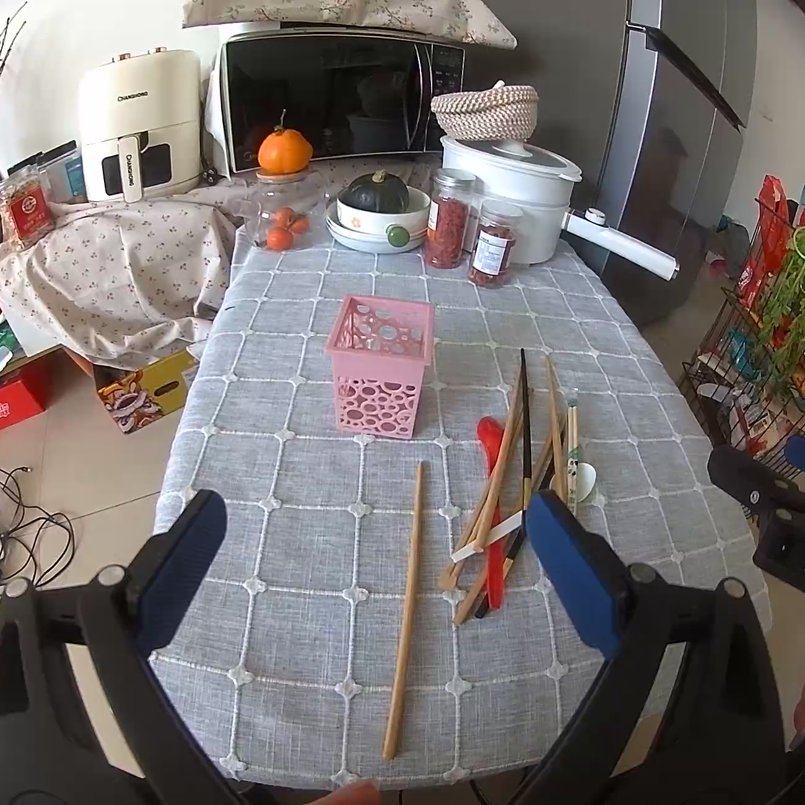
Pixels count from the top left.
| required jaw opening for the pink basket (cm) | 6.7 |
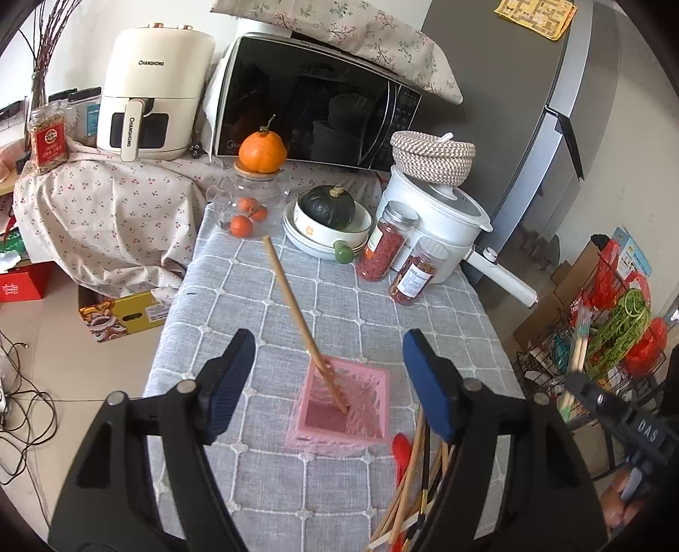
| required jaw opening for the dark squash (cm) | 10.2 |
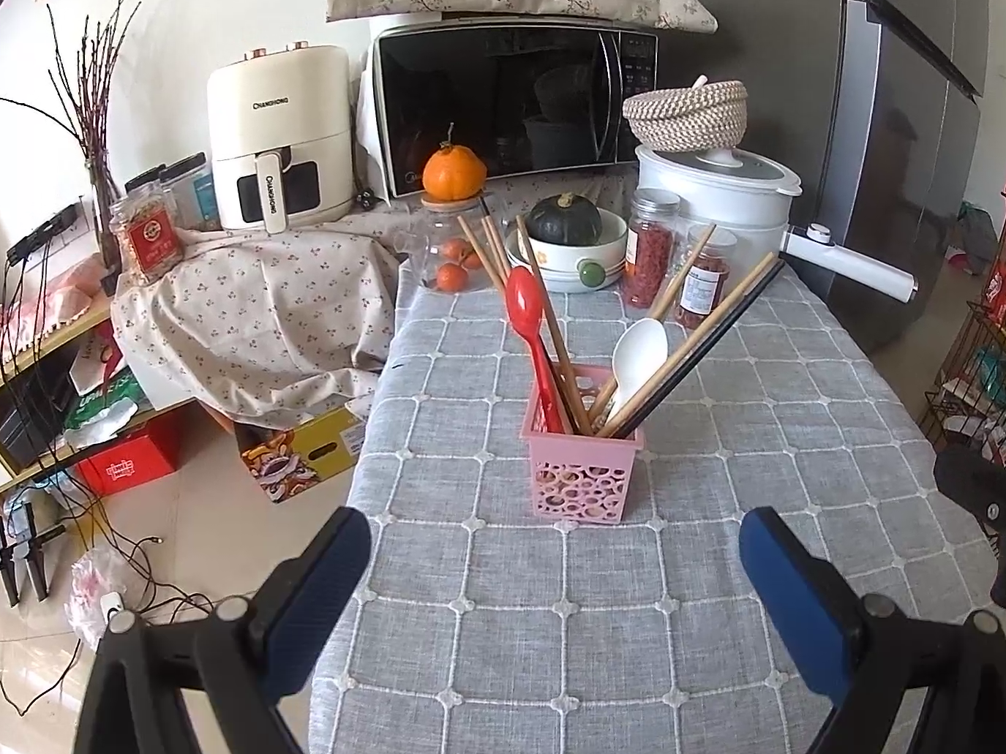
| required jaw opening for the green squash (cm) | 9.8 |
